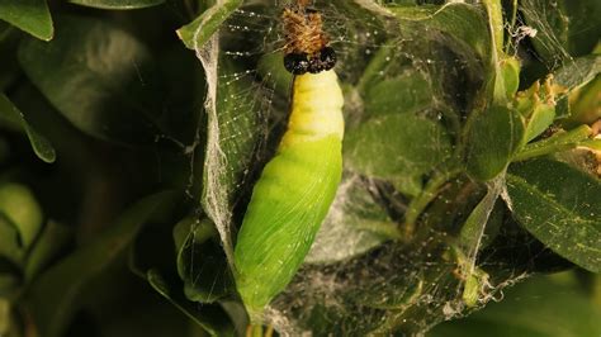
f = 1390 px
Taking depth into account, what's the distance between the point at (553,5) and the point at (359,190)? Round it.
Answer:
2 centimeters or so.
Please tell me the depth of the point at (553,5) as seen from the camera. Round it.
Answer:
Roughly 10 centimeters.
How far is the glossy leaf at (98,79) from where the picture was taken? Round it.
Answer:
It's about 11 centimeters away.
How far are the point at (109,286) and the green leaf at (230,142) from each other? Round it.
Answer:
Estimated: 3 centimeters.
depth from camera for the green leaf at (230,142)
Round it.
Answer:
I'd say 10 centimeters.
Range to the point at (359,190)? Round it.
Answer:
11 centimeters.
Report the depth value at the point at (432,180). Round it.
Answer:
The camera is 11 centimeters from the point at (432,180).
